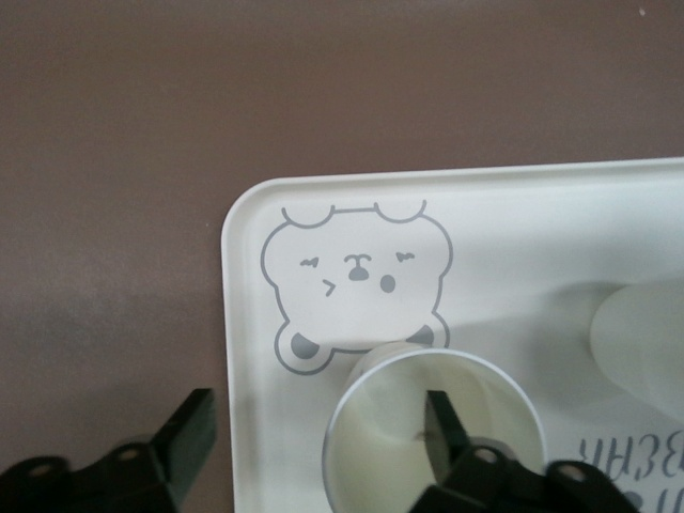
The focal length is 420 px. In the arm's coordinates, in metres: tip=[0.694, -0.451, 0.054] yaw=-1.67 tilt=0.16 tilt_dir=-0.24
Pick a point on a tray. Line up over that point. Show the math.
Tray: pixel (513, 245)
Spot straight below the gripper: (324, 385)
Gap right in the picture ≈ 0.105 m
Gap up in the picture ≈ 0.073 m
Picture right, in the arm's axes = (cos(yaw), sin(yaw)) = (cos(-1.67), sin(-1.67)) = (-0.099, -0.995)
Picture up, in the arm's axes = (-sin(yaw), cos(yaw)) = (0.995, -0.099)
Move = gap right × picture right + gap up × picture up = 0.105 × (-0.099, -0.995) + 0.073 × (0.995, -0.099) = (0.062, -0.112) m
Goal = tip + move = (0.694, -0.451) + (0.062, -0.112) = (0.756, -0.563) m
Distance to move = √(0.062² + (-0.112)²) = 0.128 m
Lined up to begin with (within 0.02 m)? 0.128 ≥ 0.02, so no
